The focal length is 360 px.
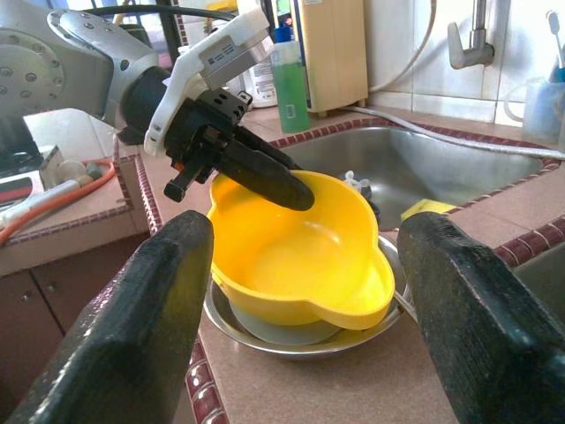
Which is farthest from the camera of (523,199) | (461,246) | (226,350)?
(523,199)

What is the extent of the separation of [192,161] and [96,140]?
1099 millimetres

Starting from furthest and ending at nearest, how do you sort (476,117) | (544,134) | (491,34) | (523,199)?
(476,117) → (491,34) → (544,134) → (523,199)

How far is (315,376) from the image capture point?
206mm

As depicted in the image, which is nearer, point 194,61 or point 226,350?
point 194,61

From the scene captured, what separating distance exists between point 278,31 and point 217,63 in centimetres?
53.2

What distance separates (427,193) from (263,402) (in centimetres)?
55.1

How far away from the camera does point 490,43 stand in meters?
0.55

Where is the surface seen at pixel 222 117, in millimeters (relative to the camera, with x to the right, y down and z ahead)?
(-39, -59, 231)

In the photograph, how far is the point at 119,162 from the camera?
0.77m

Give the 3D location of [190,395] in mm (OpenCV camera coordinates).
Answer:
(-54, 111, 210)

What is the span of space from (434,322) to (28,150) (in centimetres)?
115.9

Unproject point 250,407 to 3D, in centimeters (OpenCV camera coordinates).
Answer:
(-1.7, 11.0, 19.5)

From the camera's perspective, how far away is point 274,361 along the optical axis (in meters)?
0.22

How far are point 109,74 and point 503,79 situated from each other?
0.58 metres

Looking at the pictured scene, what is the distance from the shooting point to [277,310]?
200mm

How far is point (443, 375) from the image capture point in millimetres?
77

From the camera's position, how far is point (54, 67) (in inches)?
8.35

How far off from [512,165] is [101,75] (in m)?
0.50

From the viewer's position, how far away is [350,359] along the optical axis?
0.701ft

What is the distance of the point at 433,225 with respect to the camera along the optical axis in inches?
3.44

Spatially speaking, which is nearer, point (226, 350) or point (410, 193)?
point (226, 350)

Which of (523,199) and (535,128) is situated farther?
(535,128)
